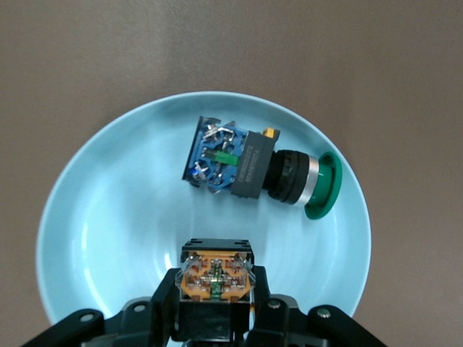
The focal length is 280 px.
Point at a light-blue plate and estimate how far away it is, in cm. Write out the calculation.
Location: (121, 213)
Opposite edges: (44, 209), (364, 201)
Span in pixels = √((364 - 44)² + (209 - 201)²) = 320 px
Actual span ≈ 17.2 cm
Distance from the camera = focal length × actual span / span in pixels = 280 × 17.2 / 320 = 15.1 cm
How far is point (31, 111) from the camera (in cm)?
15.3
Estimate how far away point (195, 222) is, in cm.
17.0
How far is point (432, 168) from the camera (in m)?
0.186
